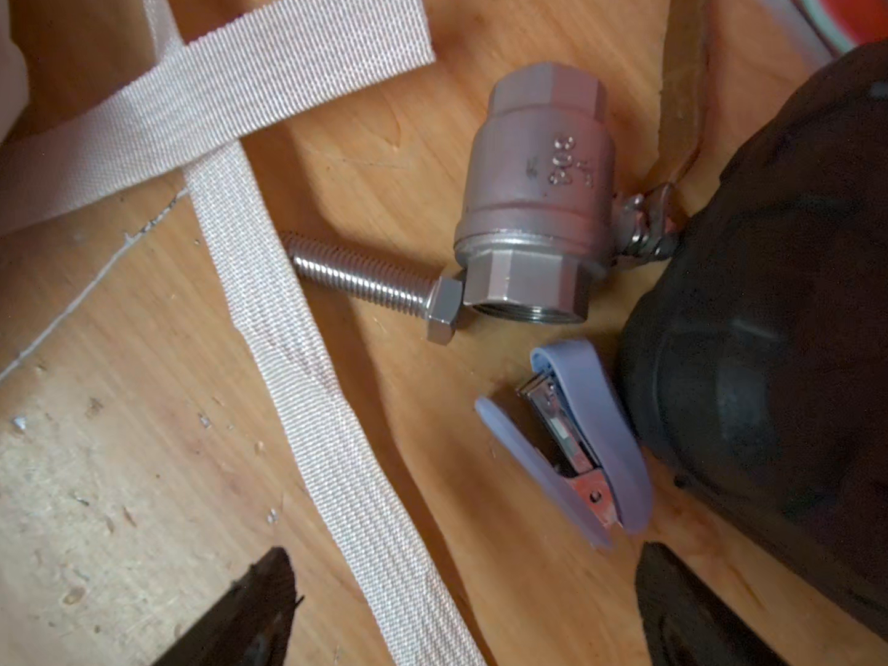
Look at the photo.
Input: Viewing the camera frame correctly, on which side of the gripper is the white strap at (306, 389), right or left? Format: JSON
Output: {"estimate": "left"}
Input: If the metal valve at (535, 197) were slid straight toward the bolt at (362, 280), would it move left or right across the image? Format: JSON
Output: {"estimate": "left"}
